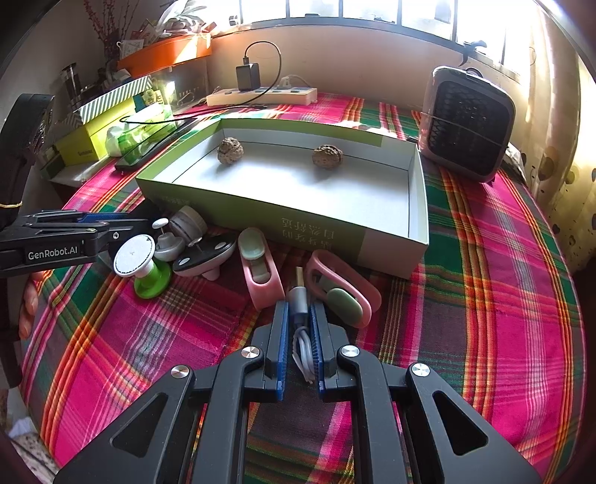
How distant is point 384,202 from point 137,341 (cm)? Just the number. 21.9
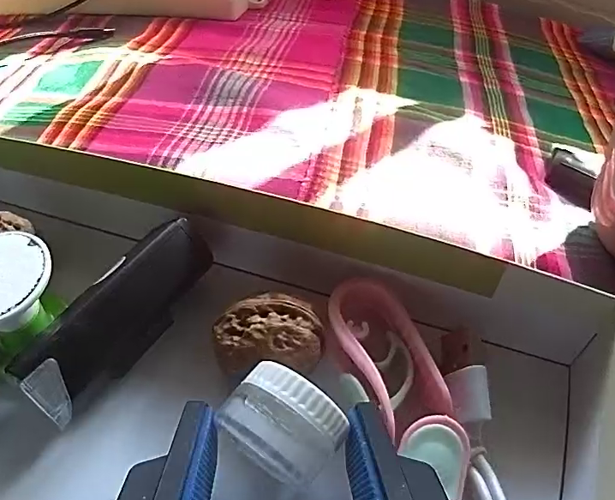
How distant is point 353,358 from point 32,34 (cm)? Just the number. 32.4
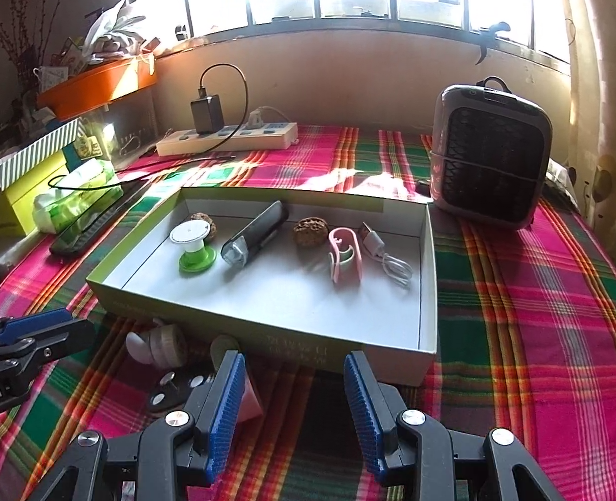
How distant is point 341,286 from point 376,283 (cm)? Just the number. 2.6
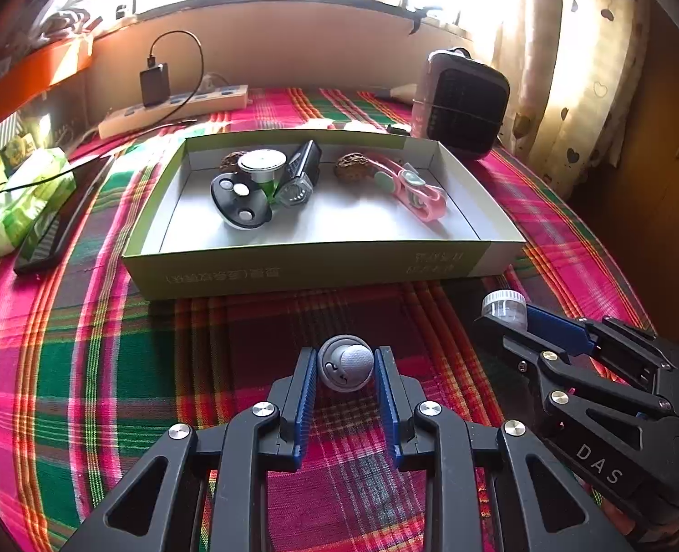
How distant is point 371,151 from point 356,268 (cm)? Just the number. 15.2
